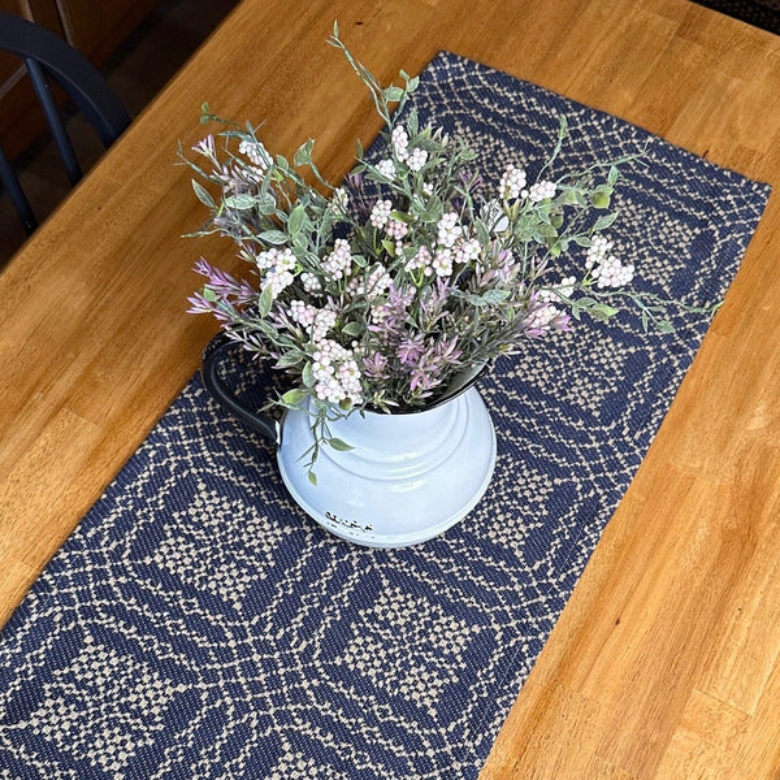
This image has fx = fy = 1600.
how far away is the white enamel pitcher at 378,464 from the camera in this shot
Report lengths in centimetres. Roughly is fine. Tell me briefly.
The depth is 115 centimetres.
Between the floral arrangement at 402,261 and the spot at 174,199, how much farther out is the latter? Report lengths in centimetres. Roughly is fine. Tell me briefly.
Depth difference is 37 centimetres.
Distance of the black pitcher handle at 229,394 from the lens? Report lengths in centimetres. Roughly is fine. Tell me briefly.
The black pitcher handle at 229,394 sits about 119 centimetres away.
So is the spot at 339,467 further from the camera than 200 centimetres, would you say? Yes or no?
no
